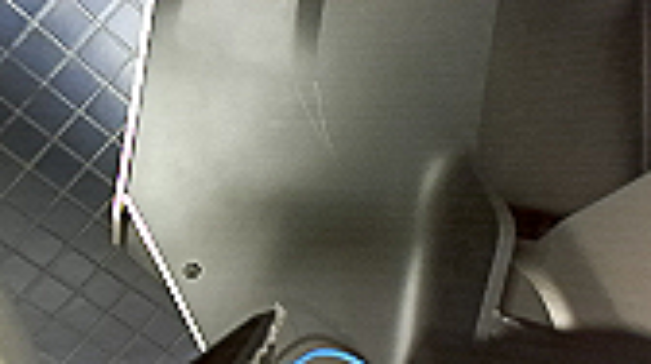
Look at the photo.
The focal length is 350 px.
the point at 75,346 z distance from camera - 509 mm
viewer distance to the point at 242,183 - 215 mm
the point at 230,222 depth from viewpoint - 215 mm
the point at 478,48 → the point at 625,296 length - 172 mm
